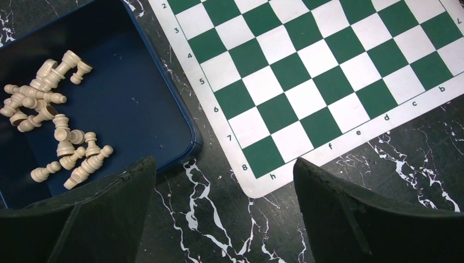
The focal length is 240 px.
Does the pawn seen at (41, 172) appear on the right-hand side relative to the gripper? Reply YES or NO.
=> NO
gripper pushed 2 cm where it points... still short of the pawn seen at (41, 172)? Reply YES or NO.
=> YES
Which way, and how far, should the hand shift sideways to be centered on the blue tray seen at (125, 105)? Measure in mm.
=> left 119 mm
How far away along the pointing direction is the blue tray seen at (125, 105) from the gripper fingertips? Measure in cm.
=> 12.1 cm
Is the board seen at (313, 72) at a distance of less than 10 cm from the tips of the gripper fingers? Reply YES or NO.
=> NO
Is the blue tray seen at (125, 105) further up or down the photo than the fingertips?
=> up
